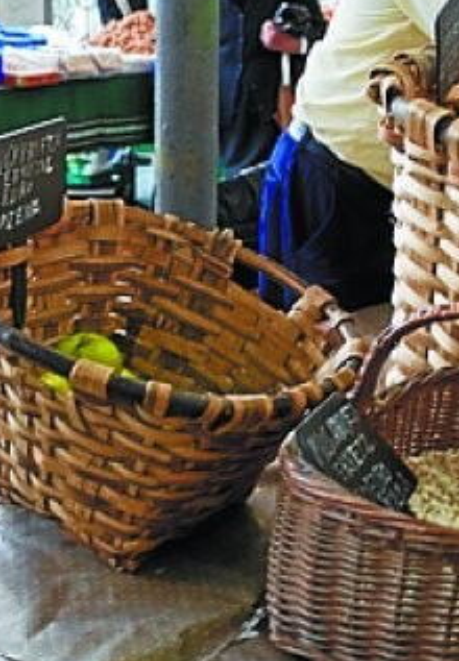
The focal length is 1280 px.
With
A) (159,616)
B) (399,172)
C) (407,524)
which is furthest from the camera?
(399,172)

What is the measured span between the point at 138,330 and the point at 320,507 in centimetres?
54

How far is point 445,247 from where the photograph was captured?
1.15 meters

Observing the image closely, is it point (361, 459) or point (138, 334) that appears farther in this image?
point (138, 334)

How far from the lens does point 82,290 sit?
1.35m

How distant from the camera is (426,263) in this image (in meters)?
1.19

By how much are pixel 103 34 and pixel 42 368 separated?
13.1 feet

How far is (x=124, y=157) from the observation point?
194 inches

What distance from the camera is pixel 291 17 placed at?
3.97m

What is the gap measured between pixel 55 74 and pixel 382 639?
11.0 ft

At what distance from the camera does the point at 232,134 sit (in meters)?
4.74

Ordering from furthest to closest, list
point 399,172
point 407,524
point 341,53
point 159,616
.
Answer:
point 341,53, point 399,172, point 159,616, point 407,524

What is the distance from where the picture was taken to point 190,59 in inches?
74.3

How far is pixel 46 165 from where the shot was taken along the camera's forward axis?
1271 millimetres

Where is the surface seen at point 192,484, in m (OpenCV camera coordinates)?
(-0.03, 0.12, 1.02)

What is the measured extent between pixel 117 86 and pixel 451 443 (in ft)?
10.8

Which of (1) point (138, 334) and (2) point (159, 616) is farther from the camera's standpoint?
(1) point (138, 334)

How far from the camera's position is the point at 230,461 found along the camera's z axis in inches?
40.5

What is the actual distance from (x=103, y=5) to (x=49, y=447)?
4907mm

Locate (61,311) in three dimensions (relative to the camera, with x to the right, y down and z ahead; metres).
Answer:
(-0.17, -0.02, 1.34)

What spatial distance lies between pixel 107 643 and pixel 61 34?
422 cm

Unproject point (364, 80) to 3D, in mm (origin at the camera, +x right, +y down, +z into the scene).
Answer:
(177, -328, 1699)

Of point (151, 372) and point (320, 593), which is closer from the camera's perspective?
point (320, 593)
